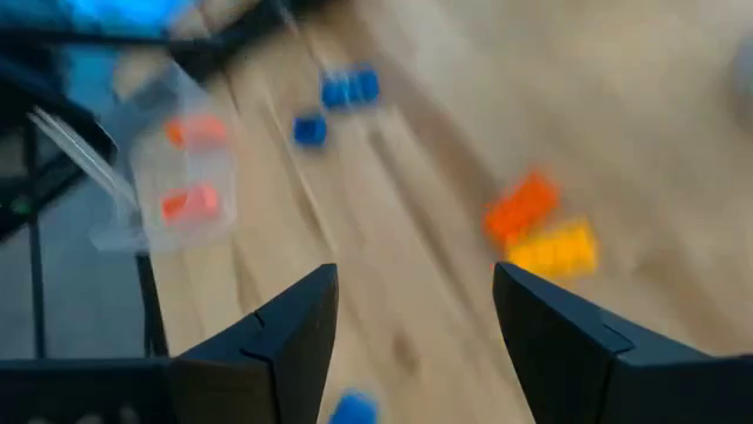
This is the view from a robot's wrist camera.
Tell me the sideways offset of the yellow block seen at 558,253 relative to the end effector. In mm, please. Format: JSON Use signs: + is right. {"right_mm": 128}
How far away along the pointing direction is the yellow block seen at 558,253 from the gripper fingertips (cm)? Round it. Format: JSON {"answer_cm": 17}
